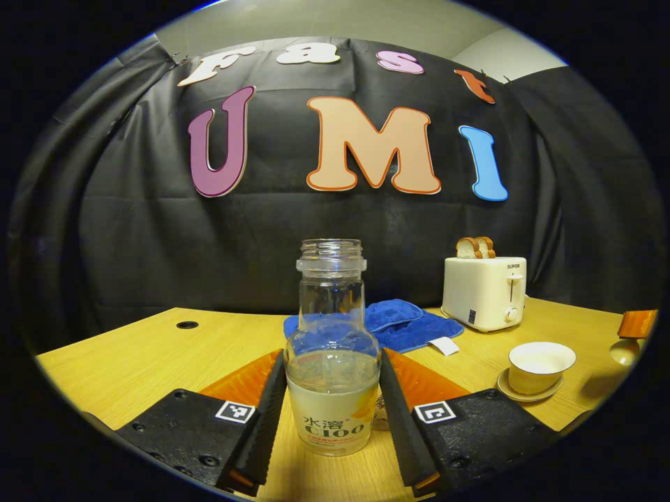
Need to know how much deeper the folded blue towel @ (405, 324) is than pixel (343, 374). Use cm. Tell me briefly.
31.6 centimetres behind.

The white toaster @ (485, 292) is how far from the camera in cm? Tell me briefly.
It's roughly 32.8 centimetres from the lens.

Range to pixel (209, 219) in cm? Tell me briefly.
Looks like 45.6 centimetres.

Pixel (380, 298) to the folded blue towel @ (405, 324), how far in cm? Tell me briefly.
Estimated: 11.7 centimetres.

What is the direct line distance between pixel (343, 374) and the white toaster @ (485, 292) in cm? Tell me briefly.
My estimate is 35.4 centimetres.

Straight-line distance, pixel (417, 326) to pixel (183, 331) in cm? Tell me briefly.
Looks like 48.1 centimetres.

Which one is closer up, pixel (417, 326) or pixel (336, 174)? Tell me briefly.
Looks like pixel (417, 326).

